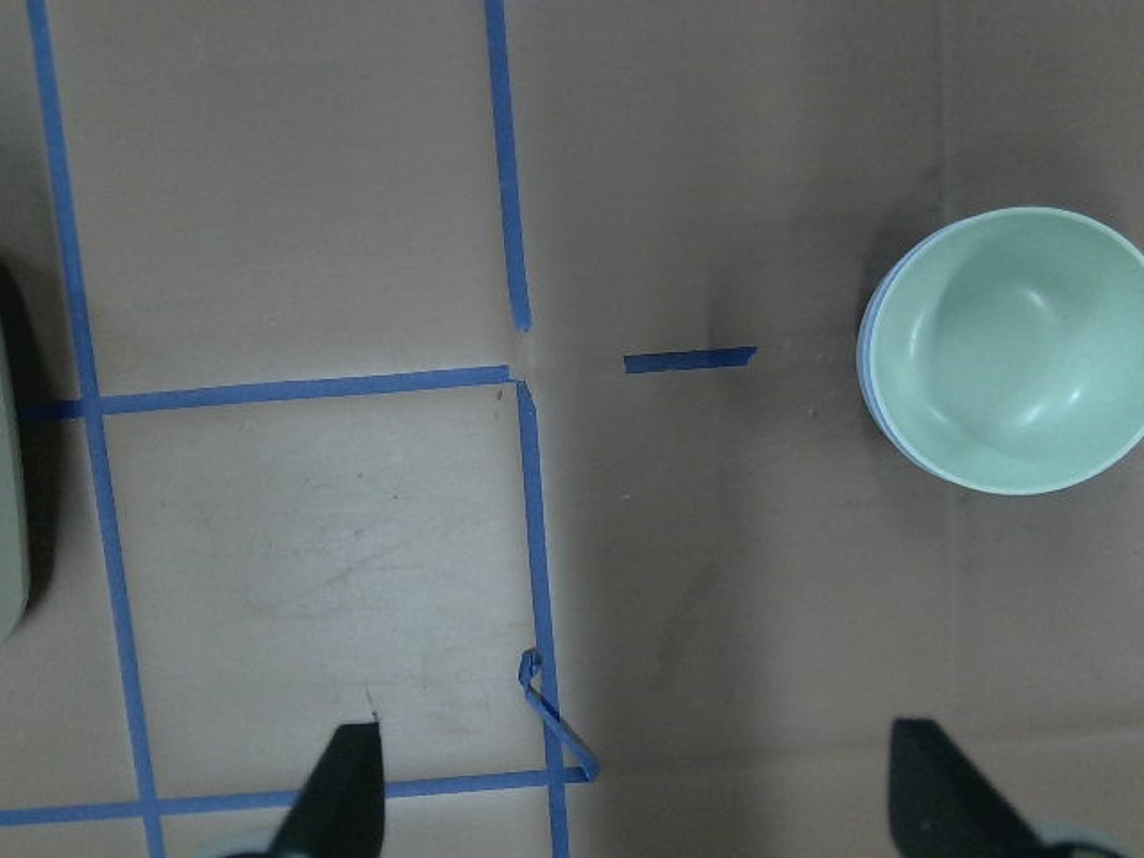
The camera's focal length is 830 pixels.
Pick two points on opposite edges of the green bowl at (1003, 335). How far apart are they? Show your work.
Real size ~ 13.6 cm
Edge pixels: (1001, 210), (1001, 492)
Size in pixels = 492 - 210 = 282 px
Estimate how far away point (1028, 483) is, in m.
0.408
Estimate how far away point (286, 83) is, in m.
0.440
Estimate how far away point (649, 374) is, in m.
0.461
